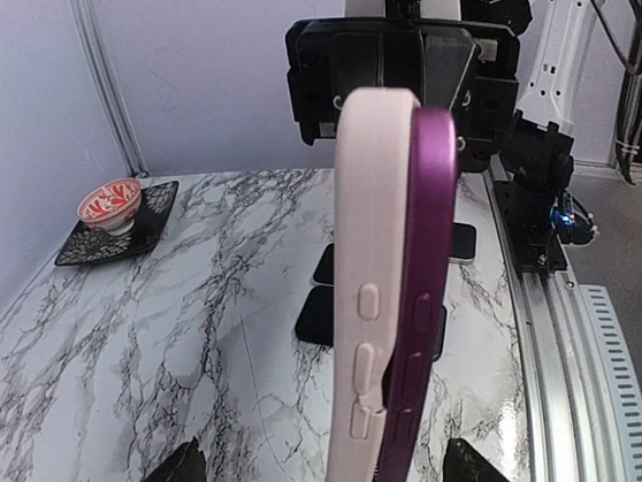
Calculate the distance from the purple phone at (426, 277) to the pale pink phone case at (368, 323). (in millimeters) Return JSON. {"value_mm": 13}
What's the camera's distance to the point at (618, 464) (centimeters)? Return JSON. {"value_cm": 22.3}
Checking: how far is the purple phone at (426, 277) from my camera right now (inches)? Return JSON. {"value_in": 2.4}
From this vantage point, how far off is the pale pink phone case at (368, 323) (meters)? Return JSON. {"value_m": 0.065}
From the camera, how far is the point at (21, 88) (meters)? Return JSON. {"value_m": 0.503}
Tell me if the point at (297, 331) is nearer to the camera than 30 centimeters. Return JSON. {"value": false}
